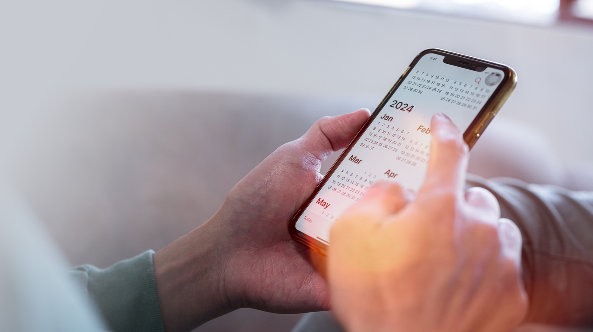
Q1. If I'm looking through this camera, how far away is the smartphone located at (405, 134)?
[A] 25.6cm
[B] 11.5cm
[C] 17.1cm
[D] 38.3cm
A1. A

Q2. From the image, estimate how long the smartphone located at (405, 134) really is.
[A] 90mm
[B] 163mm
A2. B

